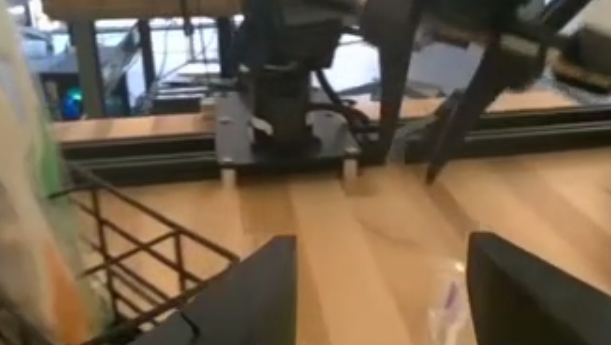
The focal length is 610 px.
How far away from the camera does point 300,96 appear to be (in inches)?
20.91

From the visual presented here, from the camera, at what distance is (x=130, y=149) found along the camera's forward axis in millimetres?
571

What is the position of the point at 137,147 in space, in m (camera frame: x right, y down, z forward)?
(-0.156, -0.024, 0.573)

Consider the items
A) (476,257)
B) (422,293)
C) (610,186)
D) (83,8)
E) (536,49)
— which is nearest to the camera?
(476,257)

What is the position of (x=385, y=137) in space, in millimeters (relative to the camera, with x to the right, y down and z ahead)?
(41, -18, 312)

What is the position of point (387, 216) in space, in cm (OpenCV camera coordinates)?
(6.4, 3.4, 47.5)

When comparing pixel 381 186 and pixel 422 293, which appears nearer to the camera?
pixel 422 293

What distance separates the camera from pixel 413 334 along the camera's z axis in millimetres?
345

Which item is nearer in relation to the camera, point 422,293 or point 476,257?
point 476,257

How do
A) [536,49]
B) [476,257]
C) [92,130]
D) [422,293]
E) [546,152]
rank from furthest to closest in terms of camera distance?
1. [92,130]
2. [546,152]
3. [422,293]
4. [536,49]
5. [476,257]

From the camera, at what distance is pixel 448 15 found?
0.292 metres

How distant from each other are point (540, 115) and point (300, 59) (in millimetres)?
267

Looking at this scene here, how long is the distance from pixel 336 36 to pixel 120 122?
0.302 metres

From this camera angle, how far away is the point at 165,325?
7.2 centimetres

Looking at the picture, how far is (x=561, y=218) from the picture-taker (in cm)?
46.2

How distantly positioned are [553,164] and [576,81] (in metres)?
0.263

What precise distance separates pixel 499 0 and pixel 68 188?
0.220 m

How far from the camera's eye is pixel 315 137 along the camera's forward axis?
0.561 m

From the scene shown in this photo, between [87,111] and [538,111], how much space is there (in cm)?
149.4

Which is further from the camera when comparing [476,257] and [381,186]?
[381,186]

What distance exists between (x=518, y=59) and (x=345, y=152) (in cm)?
26.1

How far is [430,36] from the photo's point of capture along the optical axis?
307mm

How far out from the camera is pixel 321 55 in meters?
0.517
